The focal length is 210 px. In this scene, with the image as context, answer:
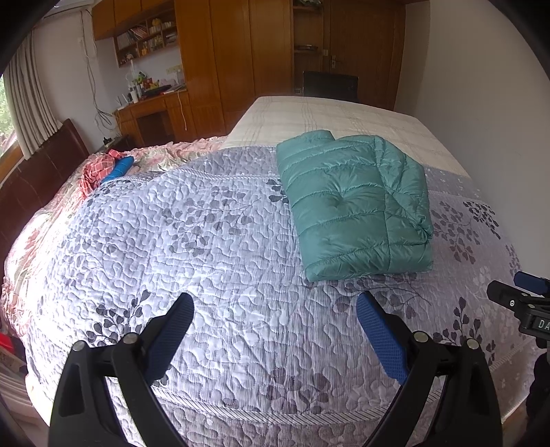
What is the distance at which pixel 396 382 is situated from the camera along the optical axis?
216 millimetres

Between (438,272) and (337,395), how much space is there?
0.295 meters

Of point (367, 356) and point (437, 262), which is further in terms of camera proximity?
point (437, 262)

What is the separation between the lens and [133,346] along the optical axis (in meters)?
0.061

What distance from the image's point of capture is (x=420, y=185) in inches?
12.22

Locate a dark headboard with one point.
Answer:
[34,179]

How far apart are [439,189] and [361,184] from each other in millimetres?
402

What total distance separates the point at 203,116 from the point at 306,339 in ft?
7.815

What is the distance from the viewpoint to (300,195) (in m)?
0.336

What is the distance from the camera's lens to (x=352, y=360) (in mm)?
250

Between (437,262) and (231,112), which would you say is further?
(231,112)

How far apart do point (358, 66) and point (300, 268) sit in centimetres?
273.7

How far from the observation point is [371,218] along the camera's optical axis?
0.278m

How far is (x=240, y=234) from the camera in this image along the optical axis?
40.6 centimetres

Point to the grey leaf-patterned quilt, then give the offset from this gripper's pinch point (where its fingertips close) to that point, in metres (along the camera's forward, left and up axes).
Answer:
[206, 248], offset (0.256, 0.130, 0.009)

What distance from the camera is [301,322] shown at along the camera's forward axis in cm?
29.3

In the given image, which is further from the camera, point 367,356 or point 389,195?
point 389,195

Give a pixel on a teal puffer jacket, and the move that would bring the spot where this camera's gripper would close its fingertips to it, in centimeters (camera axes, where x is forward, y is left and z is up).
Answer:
[354, 206], offset (16.2, -11.6, 7.7)

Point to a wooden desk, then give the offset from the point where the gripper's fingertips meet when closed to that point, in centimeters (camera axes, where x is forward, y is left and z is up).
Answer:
[151, 113], offset (176.9, 147.8, 147.5)

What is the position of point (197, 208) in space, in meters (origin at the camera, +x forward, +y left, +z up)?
(0.454, 0.174, 0.058)

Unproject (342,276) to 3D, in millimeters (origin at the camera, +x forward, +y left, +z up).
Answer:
(288, -96, -59)
